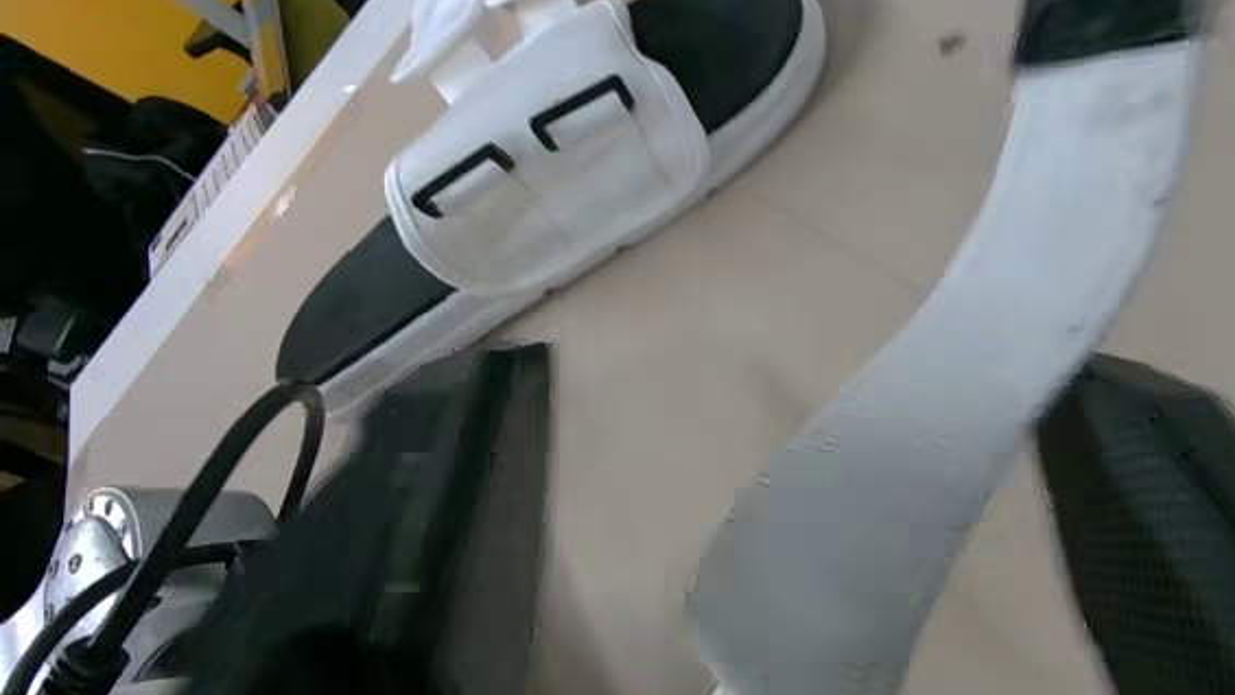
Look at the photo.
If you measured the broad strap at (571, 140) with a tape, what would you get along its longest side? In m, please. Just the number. 0.103
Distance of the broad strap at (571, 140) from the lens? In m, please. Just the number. 0.263
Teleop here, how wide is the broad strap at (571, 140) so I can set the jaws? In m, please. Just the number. 0.071
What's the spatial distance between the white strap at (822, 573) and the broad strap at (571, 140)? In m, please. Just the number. 0.206
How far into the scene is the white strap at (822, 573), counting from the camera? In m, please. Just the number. 0.076
